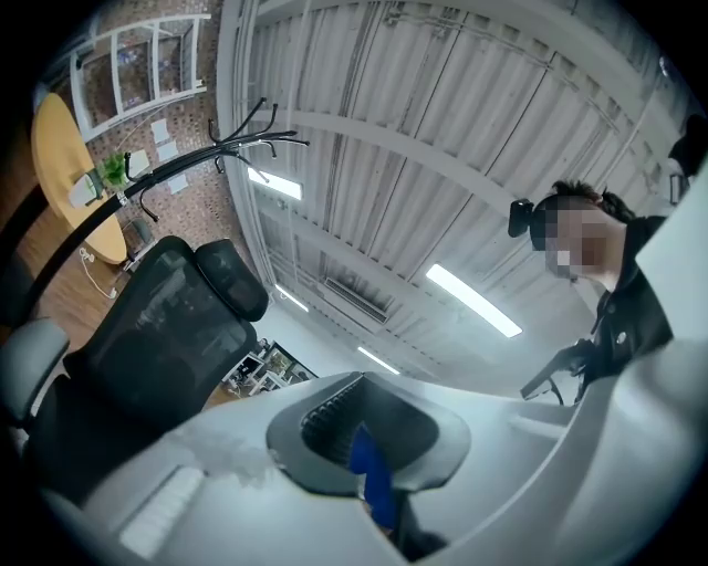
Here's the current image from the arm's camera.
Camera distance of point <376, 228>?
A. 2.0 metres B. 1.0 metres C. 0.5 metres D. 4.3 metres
A.
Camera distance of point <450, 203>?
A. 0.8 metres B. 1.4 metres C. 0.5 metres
B.
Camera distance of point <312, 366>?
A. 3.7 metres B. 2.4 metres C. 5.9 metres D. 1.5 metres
A.
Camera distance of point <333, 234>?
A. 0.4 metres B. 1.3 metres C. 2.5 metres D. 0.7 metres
C.
